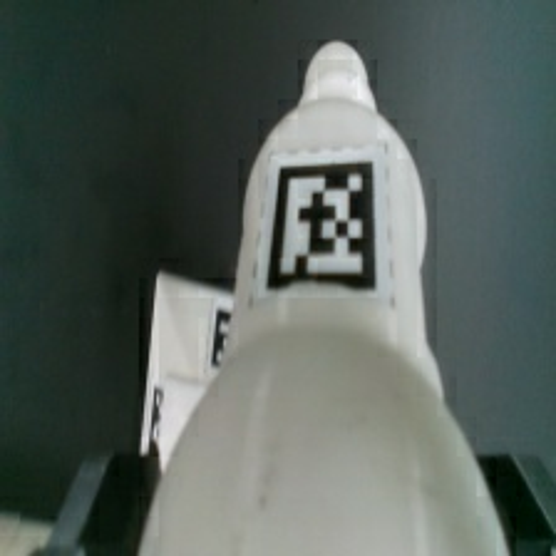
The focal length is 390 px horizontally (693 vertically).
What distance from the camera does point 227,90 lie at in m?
0.220

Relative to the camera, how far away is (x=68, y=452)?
220 mm

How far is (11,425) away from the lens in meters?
0.215

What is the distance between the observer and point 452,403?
0.823 feet

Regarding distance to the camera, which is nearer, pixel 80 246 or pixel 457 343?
pixel 80 246

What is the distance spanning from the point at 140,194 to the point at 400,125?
15.2 cm

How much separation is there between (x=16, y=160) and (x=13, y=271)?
0.033 m

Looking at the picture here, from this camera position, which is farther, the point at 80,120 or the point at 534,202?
the point at 534,202

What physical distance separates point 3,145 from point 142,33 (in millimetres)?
80

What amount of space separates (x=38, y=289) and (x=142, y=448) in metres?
0.074

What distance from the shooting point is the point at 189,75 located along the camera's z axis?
0.217m

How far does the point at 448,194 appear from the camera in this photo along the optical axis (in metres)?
0.242

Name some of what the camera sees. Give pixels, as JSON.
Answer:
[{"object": "bulb", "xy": [323, 274]}]

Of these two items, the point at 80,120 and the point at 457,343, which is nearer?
the point at 80,120

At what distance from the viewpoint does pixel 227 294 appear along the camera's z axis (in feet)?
0.723

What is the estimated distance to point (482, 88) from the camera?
0.240m

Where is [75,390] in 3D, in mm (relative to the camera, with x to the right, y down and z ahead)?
(-114, 37, 218)

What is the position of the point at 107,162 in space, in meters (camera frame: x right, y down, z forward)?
(-0.094, -0.034, 0.214)
